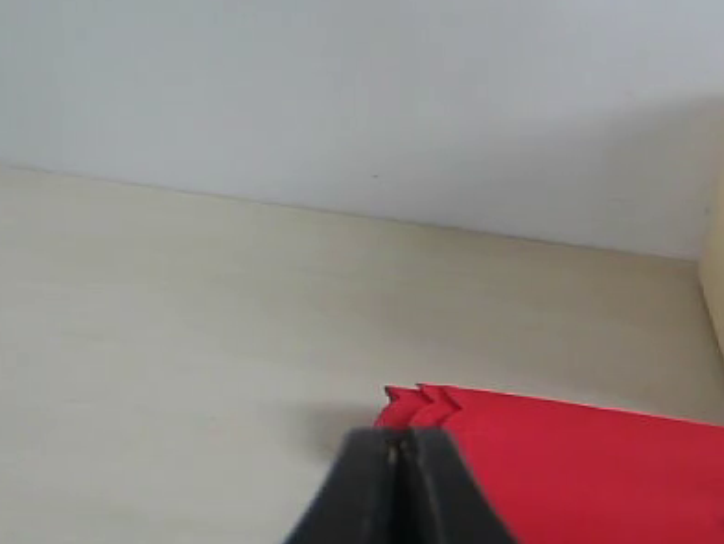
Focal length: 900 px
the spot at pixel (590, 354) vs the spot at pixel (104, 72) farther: The spot at pixel (104, 72).
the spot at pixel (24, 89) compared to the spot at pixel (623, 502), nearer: The spot at pixel (623, 502).
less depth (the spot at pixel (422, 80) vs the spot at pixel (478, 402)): The spot at pixel (478, 402).
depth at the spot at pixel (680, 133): 65 cm.
